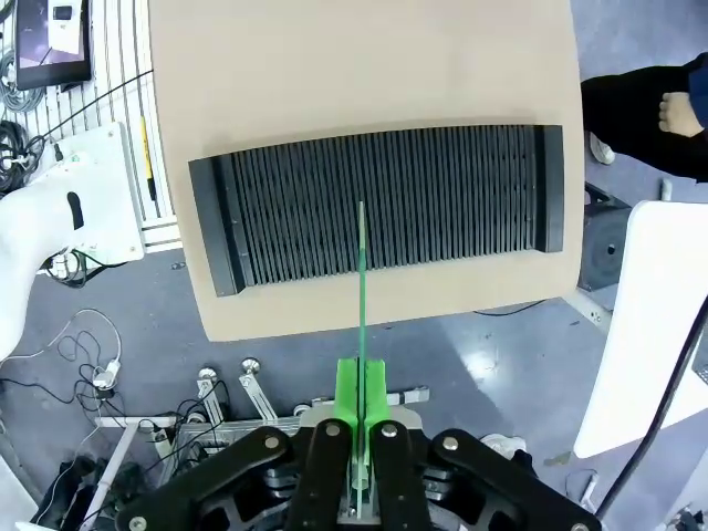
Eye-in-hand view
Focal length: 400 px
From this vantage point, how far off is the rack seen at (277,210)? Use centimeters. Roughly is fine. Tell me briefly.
Close to 49 cm.
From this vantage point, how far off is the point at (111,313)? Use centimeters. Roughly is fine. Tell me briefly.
Close to 150 cm.
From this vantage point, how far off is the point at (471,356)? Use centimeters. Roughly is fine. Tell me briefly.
Close to 170 cm.
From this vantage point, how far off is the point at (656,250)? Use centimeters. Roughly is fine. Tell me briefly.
Close to 59 cm.
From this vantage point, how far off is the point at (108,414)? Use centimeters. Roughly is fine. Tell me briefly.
Close to 167 cm.
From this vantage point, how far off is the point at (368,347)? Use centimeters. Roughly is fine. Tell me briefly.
Close to 164 cm.
